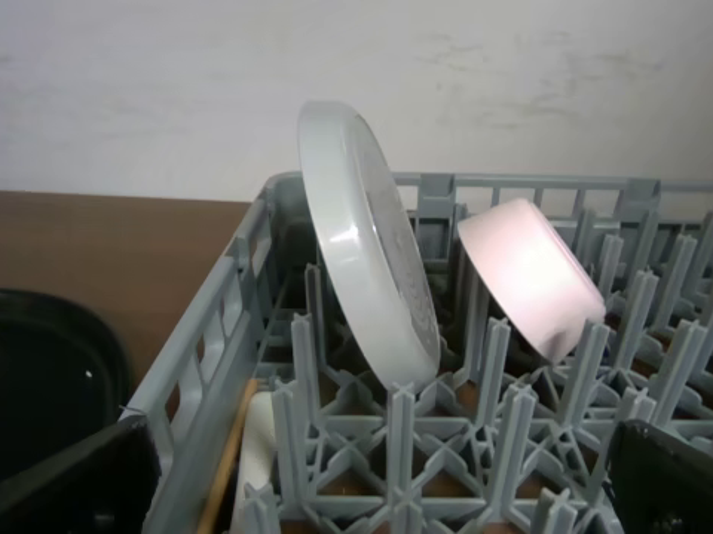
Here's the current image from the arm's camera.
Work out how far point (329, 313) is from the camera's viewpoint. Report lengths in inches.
about 14.3 in
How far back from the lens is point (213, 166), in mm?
about 636 mm
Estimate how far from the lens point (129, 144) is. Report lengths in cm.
about 63.7 cm
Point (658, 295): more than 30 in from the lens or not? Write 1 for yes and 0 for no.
0
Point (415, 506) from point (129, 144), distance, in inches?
about 22.8 in
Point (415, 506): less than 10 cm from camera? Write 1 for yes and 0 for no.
0
